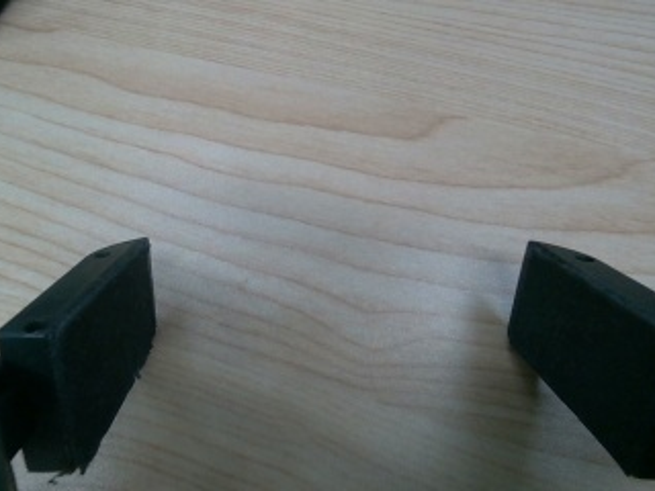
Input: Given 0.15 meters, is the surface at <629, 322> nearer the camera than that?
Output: Yes
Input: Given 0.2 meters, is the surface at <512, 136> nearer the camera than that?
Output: Yes
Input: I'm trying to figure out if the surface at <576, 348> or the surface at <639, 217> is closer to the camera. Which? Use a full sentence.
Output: Comparing the surface at <576, 348> and the surface at <639, 217>, the smaller distance from the camera belongs to the surface at <576, 348>.
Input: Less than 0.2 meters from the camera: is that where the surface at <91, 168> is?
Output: Yes
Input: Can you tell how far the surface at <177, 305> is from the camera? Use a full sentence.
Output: The depth at the surface at <177, 305> is 0.103 meters.
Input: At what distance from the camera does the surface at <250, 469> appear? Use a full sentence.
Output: From the look of it, the surface at <250, 469> is 0.089 meters from the camera.
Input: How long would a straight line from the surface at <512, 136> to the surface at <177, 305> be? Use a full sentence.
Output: The Euclidean distance from the surface at <512, 136> to the surface at <177, 305> measures 0.105 meters.
